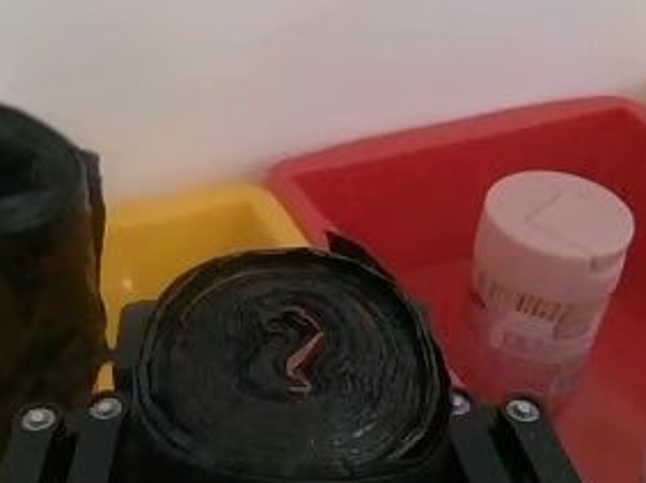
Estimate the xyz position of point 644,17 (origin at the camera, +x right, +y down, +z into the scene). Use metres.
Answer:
(0.147, -0.103, 0.429)

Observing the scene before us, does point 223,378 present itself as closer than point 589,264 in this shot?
Yes

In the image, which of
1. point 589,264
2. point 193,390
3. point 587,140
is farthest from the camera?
point 587,140

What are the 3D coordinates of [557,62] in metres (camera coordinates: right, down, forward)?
(0.106, -0.081, 0.423)

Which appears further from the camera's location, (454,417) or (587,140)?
(587,140)

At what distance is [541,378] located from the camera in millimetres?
357

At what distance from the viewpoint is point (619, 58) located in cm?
43.7

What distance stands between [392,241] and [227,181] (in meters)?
0.085

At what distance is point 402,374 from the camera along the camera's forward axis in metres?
0.153

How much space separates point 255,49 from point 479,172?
0.424 feet

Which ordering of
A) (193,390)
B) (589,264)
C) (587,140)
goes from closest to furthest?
(193,390), (589,264), (587,140)

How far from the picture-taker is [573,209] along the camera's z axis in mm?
341

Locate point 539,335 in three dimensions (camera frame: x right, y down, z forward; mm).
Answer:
(80, 35, 342)

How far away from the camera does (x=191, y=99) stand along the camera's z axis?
34.7cm

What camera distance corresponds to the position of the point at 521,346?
0.348 m

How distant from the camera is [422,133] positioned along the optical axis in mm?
408

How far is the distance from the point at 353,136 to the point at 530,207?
91mm

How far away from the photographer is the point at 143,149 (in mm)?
350

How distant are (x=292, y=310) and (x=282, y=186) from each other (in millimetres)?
209

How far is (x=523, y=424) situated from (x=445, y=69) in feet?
0.861

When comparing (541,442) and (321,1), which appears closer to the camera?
(541,442)

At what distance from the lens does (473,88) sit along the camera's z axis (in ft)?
1.350

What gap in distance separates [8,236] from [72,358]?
0.123ft
